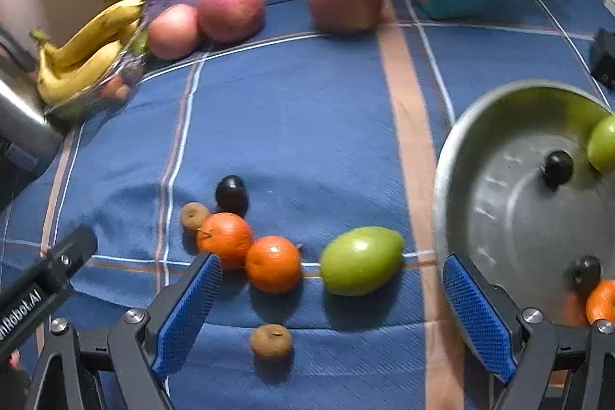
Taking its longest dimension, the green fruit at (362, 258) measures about 5 centimetres.
